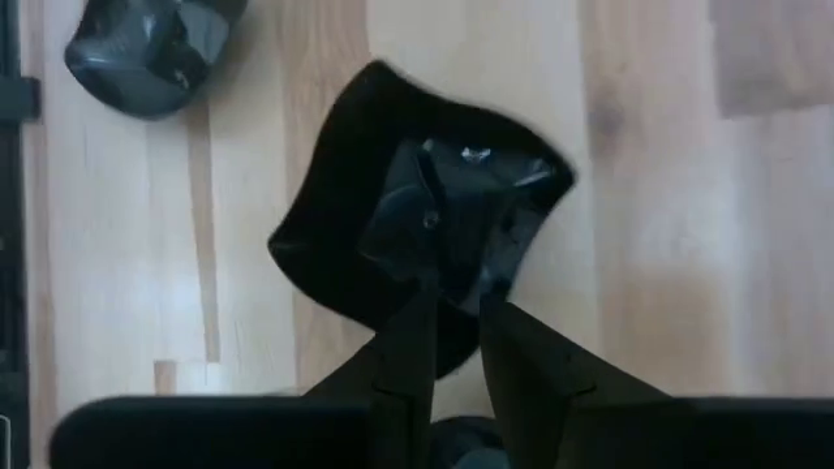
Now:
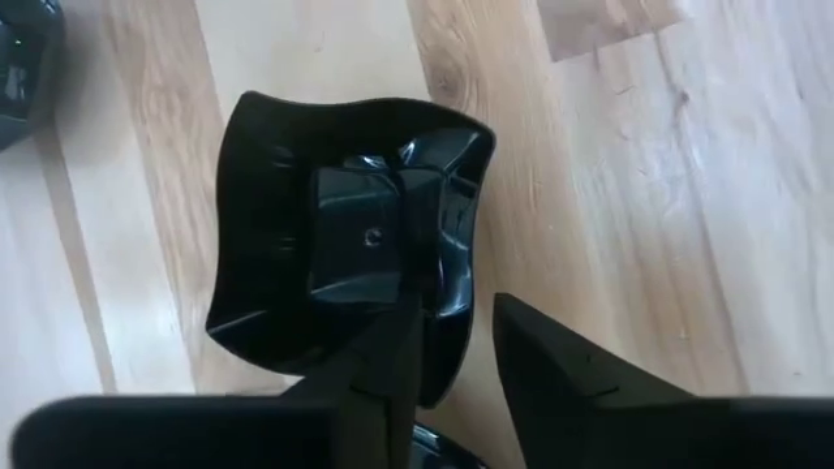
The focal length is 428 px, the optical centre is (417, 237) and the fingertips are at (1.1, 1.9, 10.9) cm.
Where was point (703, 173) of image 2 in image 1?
out of view
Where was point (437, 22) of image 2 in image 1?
[606, 67]
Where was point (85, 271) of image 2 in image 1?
[208, 229]
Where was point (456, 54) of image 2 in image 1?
[621, 97]
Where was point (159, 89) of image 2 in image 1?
[315, 81]
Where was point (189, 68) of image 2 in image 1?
[349, 62]
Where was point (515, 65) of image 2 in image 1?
[679, 116]
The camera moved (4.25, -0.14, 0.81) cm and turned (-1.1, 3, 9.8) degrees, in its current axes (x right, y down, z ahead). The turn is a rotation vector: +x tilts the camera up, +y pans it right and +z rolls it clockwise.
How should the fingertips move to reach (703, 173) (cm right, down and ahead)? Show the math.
Match in image 1: out of view, so can't triangulate
Depth by eye ≈ 13.1 cm
Right of the camera ≈ 8.9 cm
Down from the camera ≈ -2.0 cm
Offset = (right, down, depth) - fingertips = (8.9, -2.0, 13.1) - (1.1, 1.9, 10.9) = (7.8, -3.9, 2.2) cm
If I closed now, would that point be between the fingertips? no
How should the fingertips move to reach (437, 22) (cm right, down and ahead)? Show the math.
Match in image 1: (606, 67)
Lens distortion: small
With the camera's turn undone = (606, 67) rotated by (1.1, -3, -9.8) degrees = (550, 33)
Shift in x = 550 - 437 = 113 px
Pixels from centre = 550 - 417 = 133 px
Depth = (focal length * move right - pixels from centre * move ahead) / shift = (428 * 4.25 - 133 * 0.81) / 113 = (1819 - 107.73) / 113 = 1711.27 / 113 = 15.1 cm
Right of the camera = (x - centre x) * depth / focal length = (437 - 417) * 15.1 / 428 = 0.7 cm
Down from the camera = (y - centre y) * depth / focal length = (22 - 237) * 15.1 / 428 = -7.6 cm
Offset = (right, down, depth) - fingertips = (0.7, -7.6, 15.1) - (1.1, 1.9, 10.9) = (-0.4, -9.5, 4.2) cm
If I closed now, would that point be between the fingertips? no
